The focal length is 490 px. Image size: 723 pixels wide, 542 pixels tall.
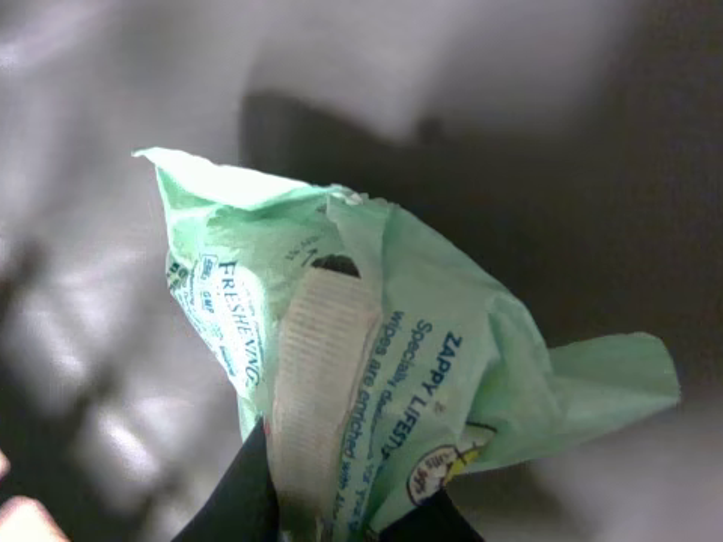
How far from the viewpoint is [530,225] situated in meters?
0.103

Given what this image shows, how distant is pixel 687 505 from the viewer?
0.123m

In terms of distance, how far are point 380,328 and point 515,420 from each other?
2.6 cm

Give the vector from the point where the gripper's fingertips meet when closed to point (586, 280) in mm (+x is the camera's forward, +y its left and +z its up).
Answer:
(11, -56, 32)

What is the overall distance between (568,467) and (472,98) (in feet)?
0.294

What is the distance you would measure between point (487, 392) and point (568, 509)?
7.3cm

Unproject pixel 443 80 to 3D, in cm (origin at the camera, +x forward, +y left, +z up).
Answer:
(9.4, -1.5, 3.6)

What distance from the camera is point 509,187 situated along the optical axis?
0.329ft

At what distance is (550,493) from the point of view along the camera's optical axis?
0.410 feet

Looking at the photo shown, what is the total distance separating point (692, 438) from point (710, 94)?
0.075m

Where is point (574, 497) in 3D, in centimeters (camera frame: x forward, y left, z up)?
(12.5, -5.3, -5.6)

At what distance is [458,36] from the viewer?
0.091 meters

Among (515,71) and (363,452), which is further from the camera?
(515,71)

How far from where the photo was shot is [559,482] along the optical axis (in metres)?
0.124

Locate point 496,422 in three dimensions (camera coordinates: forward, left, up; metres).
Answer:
(0.076, -0.020, -0.023)

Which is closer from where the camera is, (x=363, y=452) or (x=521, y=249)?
(x=363, y=452)

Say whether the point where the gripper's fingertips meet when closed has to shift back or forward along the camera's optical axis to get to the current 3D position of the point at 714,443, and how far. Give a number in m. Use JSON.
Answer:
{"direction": "forward", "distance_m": 0.022}

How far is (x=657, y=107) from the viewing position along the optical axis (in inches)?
3.68

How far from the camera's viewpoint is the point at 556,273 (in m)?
0.106

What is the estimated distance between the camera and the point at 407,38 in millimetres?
92

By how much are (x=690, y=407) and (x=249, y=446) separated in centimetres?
9.8

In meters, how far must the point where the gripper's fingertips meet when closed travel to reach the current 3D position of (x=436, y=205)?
0.054

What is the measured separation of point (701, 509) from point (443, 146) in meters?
0.108

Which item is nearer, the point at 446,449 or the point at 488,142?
the point at 446,449

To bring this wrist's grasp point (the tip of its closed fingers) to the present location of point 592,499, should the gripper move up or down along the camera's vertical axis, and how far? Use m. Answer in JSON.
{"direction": "down", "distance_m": 0.022}
